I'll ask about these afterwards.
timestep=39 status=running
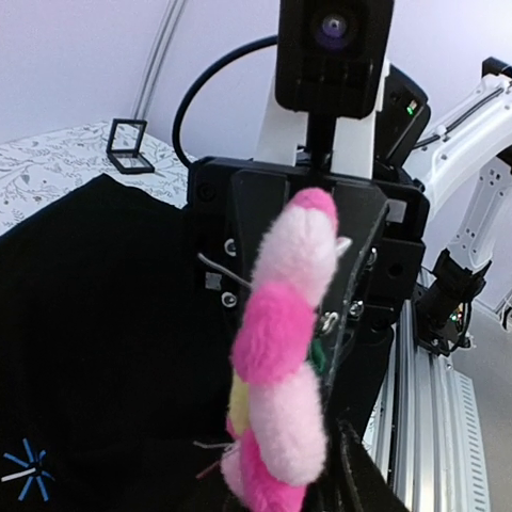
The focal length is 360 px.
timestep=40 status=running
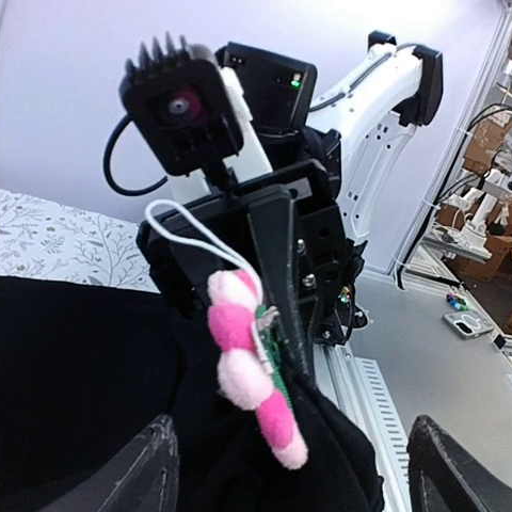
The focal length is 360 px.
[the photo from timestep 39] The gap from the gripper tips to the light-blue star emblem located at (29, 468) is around 22.7 centimetres.
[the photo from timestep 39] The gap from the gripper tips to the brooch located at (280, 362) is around 6.0 centimetres.
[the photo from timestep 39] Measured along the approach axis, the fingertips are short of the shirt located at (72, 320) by 18.2 centimetres.
